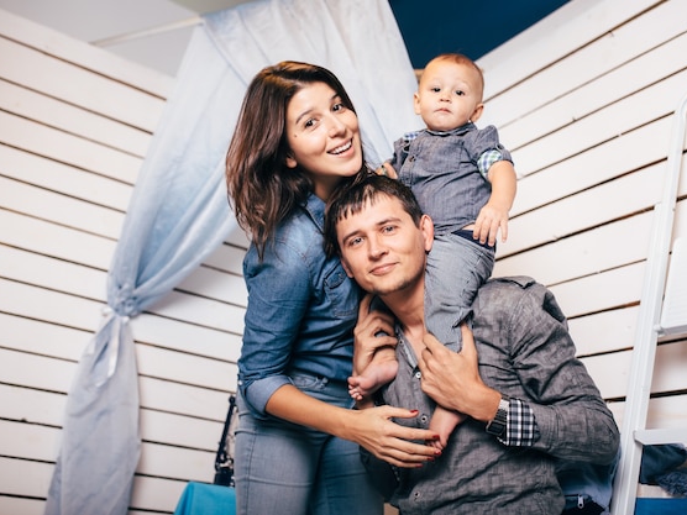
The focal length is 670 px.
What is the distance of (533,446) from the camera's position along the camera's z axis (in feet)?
4.03

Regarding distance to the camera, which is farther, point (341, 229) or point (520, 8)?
point (520, 8)

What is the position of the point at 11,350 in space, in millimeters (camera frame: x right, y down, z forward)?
(-1242, 347, 2537)

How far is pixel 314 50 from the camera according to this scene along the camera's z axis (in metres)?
2.38

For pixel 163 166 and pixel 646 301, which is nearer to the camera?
pixel 646 301

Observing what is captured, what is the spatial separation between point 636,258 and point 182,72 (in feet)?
5.67

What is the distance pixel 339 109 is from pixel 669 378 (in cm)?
114

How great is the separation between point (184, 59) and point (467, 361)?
178 cm

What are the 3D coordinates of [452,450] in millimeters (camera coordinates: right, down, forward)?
(218, 384, 1332)

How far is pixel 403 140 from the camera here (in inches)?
72.5

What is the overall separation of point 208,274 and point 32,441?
94cm

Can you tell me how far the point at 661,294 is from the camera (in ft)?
5.32

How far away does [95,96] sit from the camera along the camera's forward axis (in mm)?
2828

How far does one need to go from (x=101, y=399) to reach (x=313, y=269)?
56.1 inches

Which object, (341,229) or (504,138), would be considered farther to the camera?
(504,138)

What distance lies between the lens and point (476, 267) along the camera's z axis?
1452 millimetres

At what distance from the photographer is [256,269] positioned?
149 cm

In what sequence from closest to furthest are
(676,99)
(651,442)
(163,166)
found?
(651,442)
(676,99)
(163,166)

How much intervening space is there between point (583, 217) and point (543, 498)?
1.20m

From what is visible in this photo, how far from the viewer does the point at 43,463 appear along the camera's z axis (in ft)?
8.28

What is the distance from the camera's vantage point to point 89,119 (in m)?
2.80

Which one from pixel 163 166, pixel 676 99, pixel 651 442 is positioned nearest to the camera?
pixel 651 442

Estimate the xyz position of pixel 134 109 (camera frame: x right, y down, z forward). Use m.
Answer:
(-0.90, -0.64, 2.91)
